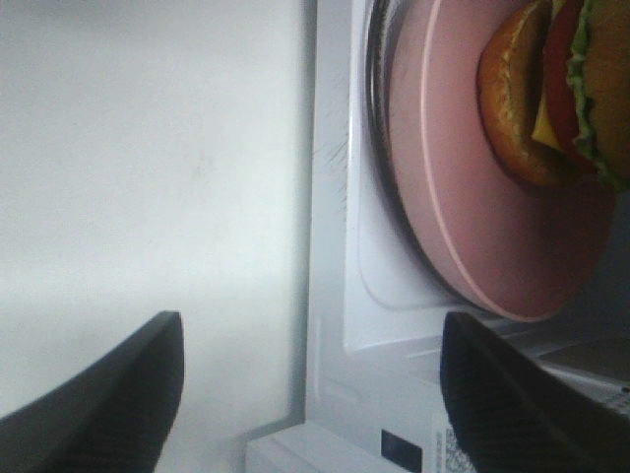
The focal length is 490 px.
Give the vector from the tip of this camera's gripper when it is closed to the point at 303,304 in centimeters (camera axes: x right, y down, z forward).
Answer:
(-0.7, 1.7, 15.4)

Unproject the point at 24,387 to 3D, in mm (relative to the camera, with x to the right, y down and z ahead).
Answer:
(-113, 66, 192)

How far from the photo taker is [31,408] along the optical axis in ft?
0.24

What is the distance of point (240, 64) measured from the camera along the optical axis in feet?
0.82

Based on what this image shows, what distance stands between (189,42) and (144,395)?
0.601ft

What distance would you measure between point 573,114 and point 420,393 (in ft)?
0.50

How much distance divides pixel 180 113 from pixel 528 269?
0.693 feet

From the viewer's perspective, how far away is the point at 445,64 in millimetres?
263

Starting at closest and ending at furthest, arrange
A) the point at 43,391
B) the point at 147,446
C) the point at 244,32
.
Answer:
1. the point at 147,446
2. the point at 43,391
3. the point at 244,32

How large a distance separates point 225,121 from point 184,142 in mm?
25

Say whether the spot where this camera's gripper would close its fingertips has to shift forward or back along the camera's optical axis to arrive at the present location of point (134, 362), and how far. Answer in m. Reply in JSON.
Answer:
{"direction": "back", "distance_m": 0.031}

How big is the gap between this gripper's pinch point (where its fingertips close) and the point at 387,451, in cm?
11.4

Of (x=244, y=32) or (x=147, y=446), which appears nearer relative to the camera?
(x=147, y=446)

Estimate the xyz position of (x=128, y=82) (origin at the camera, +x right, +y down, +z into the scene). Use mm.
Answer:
(-81, -59, 215)

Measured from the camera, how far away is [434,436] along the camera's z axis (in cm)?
19.0

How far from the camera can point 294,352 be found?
0.27 m

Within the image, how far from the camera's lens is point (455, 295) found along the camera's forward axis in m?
0.28

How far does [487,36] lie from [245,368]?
0.23 meters

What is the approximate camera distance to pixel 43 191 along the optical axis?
7.70 inches

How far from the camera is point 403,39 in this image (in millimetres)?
213

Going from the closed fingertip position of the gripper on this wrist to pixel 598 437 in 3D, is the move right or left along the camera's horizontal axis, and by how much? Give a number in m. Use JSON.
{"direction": "right", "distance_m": 0.039}

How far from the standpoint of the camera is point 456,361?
4.42 inches

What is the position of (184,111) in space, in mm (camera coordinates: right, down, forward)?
(-61, -49, 231)

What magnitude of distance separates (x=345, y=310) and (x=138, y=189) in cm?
10.8

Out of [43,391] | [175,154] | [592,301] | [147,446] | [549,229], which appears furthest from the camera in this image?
[592,301]

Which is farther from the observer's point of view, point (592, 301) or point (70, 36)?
point (592, 301)

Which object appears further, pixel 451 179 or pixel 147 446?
pixel 451 179
